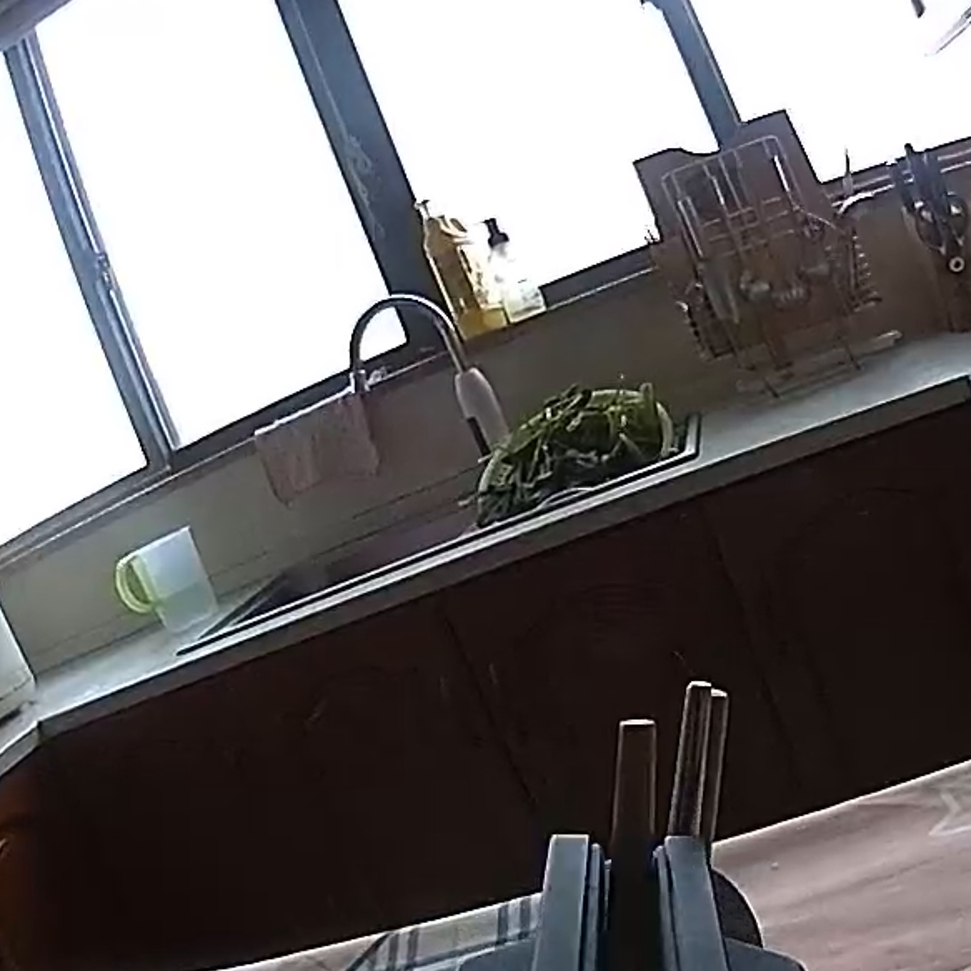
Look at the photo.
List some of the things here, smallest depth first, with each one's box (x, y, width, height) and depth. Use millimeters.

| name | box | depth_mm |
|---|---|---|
| green leafy vegetable | [478, 385, 195, 141] | 1455 |
| metal dish rack | [638, 113, 240, 278] | 1488 |
| yellow bottle | [418, 202, 88, 136] | 1717 |

